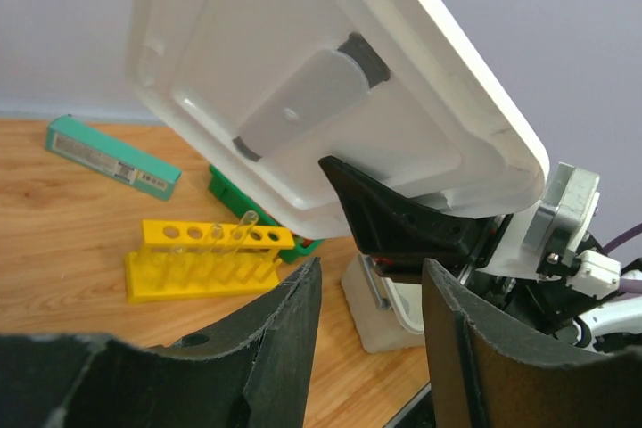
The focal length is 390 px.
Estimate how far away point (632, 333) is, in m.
0.459
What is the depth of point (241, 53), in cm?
24.0
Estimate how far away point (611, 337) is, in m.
0.470
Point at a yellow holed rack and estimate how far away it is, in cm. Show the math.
Location: (198, 260)
Opposite edges: (125, 262), (278, 251)
Apparent size = sqrt((278 - 125)^2 + (262 - 251)^2) = 153 px
Physical size ≈ 22.7 cm
Distance = focal length * physical size / apparent size = 390 * 22.7 / 153 = 57.9 cm
